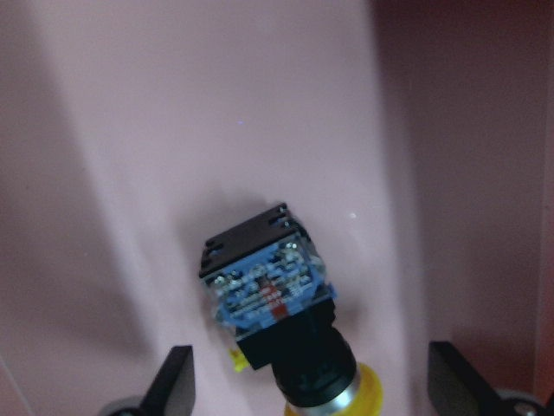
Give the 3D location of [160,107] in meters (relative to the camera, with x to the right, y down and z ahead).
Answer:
(-0.036, -0.032, 0.125)

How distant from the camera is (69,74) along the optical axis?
0.389 ft

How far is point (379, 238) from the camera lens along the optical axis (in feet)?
0.49

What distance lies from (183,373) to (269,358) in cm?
3.2

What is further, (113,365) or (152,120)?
(113,365)

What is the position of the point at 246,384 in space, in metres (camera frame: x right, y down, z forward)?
(-0.013, 0.072, 0.165)

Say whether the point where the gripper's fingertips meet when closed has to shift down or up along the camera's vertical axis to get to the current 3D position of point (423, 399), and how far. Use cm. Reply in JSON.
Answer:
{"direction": "down", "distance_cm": 2.8}

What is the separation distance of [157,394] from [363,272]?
8.3 cm

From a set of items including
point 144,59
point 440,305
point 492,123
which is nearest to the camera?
point 144,59

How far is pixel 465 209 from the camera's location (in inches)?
5.90

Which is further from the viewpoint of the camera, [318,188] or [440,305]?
[440,305]

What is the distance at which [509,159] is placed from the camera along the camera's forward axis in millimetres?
145

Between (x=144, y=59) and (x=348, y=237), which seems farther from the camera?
(x=348, y=237)

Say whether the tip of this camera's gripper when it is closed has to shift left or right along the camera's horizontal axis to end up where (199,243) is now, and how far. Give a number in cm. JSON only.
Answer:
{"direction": "left", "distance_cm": 4.0}

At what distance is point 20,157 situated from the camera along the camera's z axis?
0.12 meters

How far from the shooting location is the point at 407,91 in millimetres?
132

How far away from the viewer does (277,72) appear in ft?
0.41

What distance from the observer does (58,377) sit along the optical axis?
0.15 m

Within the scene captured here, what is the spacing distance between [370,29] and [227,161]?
2.40 inches

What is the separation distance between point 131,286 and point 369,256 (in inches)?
3.46

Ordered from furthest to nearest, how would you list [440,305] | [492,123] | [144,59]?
[440,305], [492,123], [144,59]

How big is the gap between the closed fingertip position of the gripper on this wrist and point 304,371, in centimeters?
2.9

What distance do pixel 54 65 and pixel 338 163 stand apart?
0.09 m

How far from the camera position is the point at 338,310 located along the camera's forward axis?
6.23 inches

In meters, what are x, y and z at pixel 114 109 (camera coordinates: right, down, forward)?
(-0.050, -0.031, 0.123)

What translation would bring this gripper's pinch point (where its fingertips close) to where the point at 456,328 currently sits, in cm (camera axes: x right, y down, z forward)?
(6.3, -0.8, 0.8)

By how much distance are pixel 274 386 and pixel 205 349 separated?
0.03 metres
